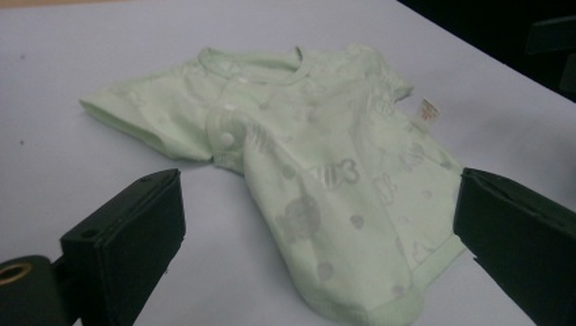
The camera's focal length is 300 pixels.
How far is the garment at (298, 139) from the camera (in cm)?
24.8
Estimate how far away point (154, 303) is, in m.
0.139
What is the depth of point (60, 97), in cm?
21.1
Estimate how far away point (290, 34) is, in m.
0.353
